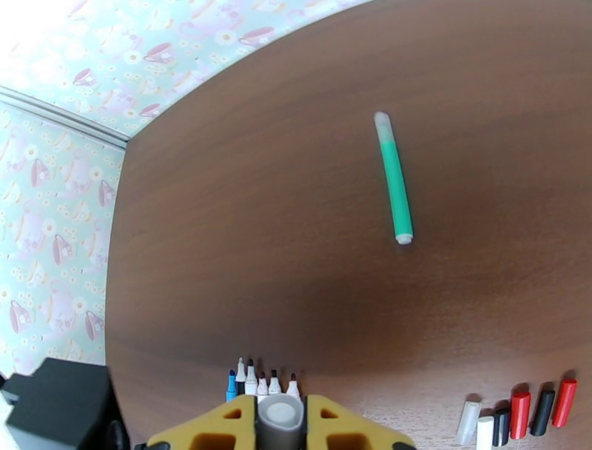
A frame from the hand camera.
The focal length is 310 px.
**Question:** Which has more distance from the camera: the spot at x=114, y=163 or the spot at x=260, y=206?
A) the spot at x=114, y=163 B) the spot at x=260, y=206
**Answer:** A

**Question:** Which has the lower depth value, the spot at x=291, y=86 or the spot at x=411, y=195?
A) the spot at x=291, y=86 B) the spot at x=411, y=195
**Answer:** B

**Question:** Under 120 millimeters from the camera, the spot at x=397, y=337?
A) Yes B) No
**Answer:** B

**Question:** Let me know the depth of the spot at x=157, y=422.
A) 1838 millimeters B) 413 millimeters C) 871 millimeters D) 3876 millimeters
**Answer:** B

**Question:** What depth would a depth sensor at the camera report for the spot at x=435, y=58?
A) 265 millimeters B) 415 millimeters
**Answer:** A

